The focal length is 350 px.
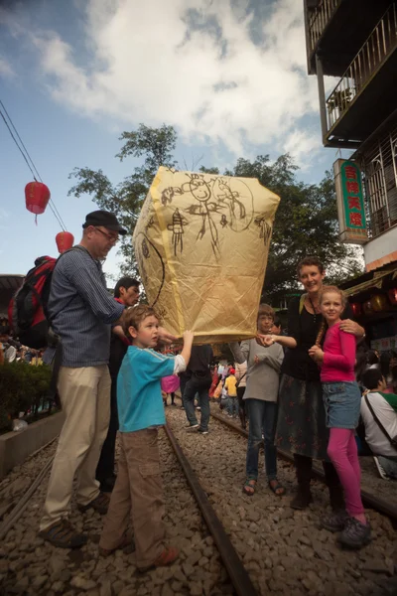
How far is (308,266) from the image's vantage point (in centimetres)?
271

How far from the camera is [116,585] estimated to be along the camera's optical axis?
1.83m

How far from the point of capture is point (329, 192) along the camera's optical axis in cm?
2058

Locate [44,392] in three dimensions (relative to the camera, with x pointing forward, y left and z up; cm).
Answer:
(590, 262, -161)

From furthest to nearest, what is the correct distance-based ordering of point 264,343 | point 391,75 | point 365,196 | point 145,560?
point 365,196 → point 391,75 → point 264,343 → point 145,560

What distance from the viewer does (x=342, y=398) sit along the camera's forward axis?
235 cm

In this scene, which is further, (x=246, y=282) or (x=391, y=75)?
(x=391, y=75)

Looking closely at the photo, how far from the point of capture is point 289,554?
6.95 ft

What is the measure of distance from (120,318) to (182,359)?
0.64m

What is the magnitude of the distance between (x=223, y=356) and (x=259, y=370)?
22356 mm

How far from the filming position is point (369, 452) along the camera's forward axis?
14.1 feet

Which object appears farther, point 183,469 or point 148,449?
point 183,469

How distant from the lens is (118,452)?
4.84m

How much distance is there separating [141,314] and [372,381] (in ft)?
10.3

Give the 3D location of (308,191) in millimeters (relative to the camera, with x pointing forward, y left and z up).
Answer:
(20812, -6573, 6394)

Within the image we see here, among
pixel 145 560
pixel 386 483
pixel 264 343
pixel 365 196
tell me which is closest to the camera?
pixel 145 560

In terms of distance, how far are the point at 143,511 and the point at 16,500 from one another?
5.97 ft

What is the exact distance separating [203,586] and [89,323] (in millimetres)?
1701

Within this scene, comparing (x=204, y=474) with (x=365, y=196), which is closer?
(x=204, y=474)

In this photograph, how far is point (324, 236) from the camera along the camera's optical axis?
66.9 feet

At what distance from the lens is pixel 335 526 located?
238 centimetres

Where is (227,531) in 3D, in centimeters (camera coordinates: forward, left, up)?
(243, -21, -164)

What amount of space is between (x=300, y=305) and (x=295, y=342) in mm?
320
